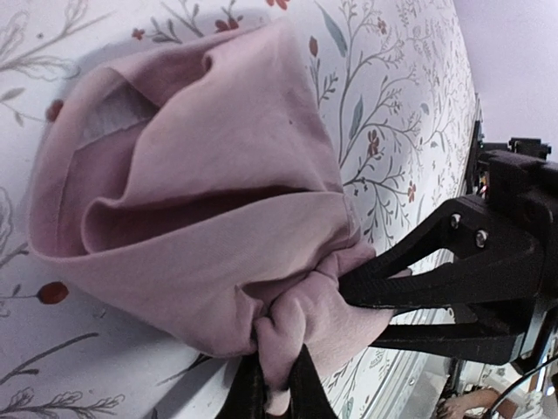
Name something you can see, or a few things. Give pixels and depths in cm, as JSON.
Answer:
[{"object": "underwear", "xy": [200, 175], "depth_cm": 7.0}]

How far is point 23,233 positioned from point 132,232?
0.028 meters

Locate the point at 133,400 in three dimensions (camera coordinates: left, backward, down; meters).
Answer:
(0.044, -0.072, 0.060)

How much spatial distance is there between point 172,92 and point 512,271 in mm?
119

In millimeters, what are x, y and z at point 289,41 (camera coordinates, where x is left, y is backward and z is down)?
(-5, -97, -59)

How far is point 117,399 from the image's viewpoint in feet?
0.222

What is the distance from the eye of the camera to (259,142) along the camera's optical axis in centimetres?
8.3

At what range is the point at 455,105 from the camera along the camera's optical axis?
1.105ft

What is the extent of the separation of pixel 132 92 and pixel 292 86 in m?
0.053

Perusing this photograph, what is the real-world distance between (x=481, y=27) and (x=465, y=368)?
98.4cm

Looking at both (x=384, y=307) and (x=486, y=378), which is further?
(x=486, y=378)

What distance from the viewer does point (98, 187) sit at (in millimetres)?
63

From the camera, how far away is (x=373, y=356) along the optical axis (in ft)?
0.629

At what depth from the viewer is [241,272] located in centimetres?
8.0

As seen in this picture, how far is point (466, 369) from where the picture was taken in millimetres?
755

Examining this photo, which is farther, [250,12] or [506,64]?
[506,64]

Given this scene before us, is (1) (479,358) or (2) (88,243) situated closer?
(2) (88,243)

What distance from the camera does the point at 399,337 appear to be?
103 mm
